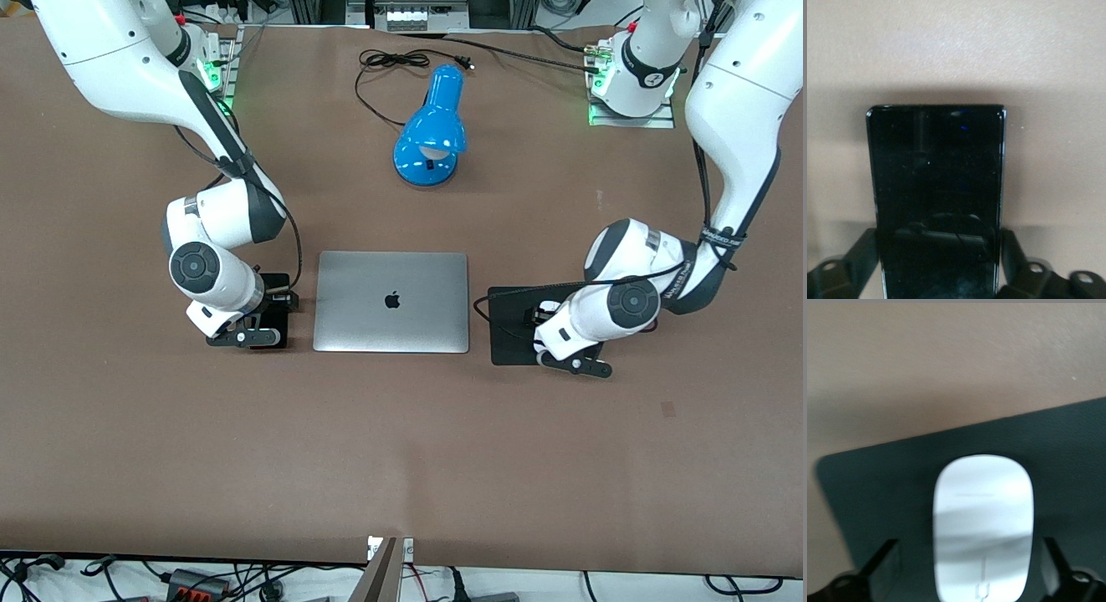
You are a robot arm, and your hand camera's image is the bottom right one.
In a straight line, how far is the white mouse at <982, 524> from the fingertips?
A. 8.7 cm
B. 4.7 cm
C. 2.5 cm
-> C. 2.5 cm
